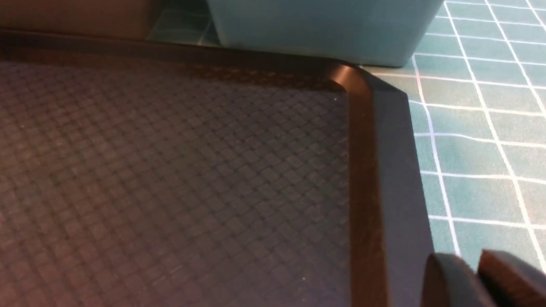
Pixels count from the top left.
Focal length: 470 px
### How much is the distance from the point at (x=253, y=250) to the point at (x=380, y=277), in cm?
7.4 cm

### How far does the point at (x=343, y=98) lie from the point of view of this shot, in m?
0.370 m

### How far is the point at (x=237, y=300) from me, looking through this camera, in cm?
24.1 cm

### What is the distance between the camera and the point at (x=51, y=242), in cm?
26.7 cm

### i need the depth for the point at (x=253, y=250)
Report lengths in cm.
26.4 cm

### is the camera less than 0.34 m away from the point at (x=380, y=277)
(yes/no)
yes

